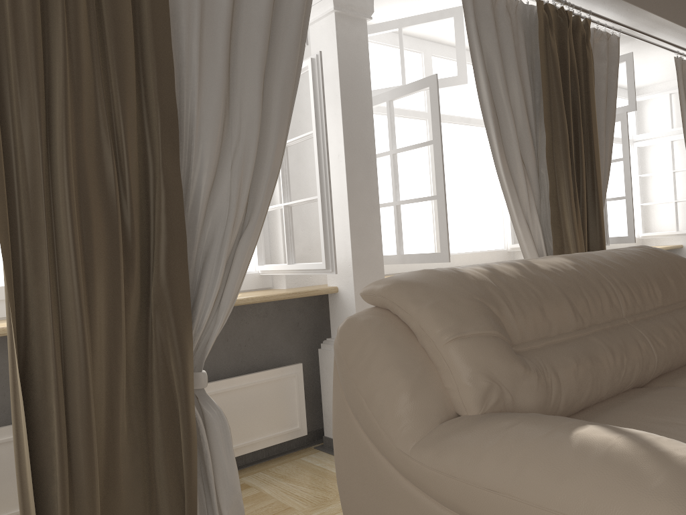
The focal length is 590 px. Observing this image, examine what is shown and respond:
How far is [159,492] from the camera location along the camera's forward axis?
1819mm

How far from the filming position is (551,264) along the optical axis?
2061mm

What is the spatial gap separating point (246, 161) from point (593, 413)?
1333mm

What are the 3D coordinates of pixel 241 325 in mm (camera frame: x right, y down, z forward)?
(-480, 321, 2808)

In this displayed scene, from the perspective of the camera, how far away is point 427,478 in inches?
54.6

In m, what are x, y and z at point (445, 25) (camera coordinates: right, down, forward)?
(0.62, -1.42, 3.63)

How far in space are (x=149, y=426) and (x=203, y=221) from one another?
2.19ft

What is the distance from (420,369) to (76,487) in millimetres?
956

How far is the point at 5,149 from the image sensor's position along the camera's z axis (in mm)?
1546

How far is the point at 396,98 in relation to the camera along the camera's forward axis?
3.12 metres

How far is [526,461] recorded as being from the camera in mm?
1215

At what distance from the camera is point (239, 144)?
6.60 feet

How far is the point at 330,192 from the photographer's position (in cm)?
243

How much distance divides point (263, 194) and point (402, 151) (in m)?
1.22

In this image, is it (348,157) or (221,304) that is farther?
(348,157)

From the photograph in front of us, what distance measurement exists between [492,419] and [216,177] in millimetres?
1184

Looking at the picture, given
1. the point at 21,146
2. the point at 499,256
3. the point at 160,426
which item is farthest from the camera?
the point at 499,256

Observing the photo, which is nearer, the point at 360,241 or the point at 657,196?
the point at 360,241

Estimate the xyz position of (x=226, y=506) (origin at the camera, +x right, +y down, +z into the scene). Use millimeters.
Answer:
(-381, 815, 1945)

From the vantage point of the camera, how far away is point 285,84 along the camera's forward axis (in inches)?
83.7

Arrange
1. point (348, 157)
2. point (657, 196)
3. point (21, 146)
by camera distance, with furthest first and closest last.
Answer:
point (657, 196) → point (348, 157) → point (21, 146)

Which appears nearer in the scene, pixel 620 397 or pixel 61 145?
pixel 61 145

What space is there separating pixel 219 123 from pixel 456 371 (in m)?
1.10
